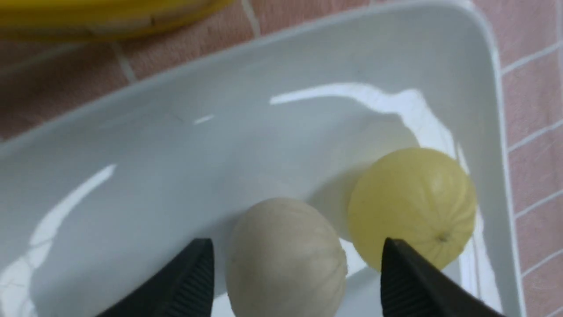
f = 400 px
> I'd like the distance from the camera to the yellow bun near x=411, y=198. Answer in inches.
6.0
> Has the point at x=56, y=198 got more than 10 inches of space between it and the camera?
No.
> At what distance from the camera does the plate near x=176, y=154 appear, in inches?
5.7
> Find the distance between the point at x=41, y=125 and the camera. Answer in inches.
5.2
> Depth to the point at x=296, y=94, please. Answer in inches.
6.2
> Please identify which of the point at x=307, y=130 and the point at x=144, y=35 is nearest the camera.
point at x=144, y=35
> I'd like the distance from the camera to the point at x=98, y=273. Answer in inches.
5.8
